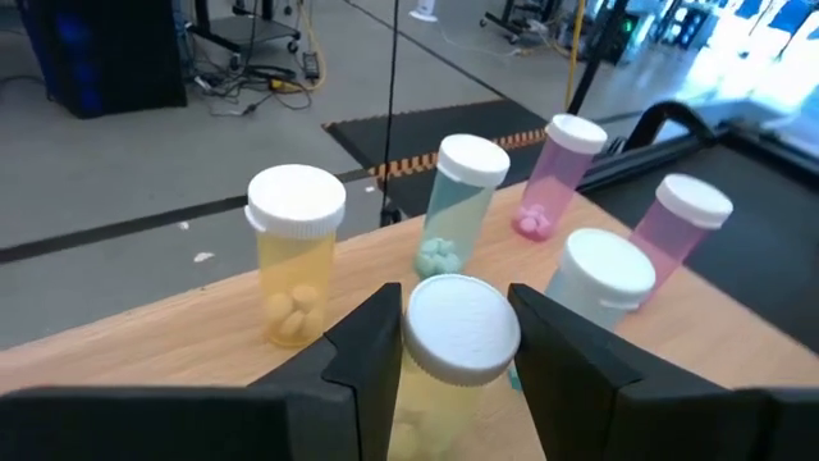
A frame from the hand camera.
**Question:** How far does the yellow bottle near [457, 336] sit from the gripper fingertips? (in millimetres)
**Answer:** It's 22 millimetres.

